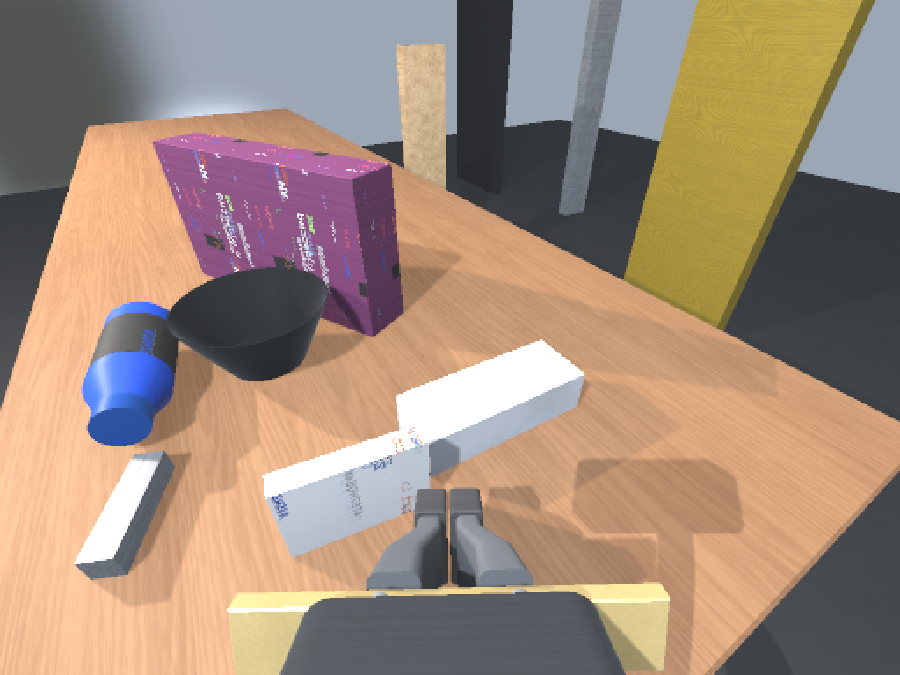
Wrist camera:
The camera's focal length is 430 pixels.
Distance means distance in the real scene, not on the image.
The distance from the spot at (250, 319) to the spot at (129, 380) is 4.1 inches.
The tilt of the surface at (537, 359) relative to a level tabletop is 0 deg.
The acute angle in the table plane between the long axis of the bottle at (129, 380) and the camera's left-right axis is 66 deg.
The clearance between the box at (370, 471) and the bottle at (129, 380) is 4.3 inches.
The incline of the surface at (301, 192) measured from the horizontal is 90 deg.
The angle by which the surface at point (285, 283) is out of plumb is 26 deg.
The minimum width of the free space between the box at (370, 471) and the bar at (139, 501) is 2.9 inches.
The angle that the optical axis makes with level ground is 36 deg.
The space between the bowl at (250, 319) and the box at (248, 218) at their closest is 0.3 inches.
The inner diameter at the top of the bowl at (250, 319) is 4.1 inches.
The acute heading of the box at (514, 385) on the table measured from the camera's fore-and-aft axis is 60 deg.
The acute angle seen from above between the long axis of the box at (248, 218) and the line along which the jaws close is 32 deg.
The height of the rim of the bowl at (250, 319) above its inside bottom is 1.8 inches.
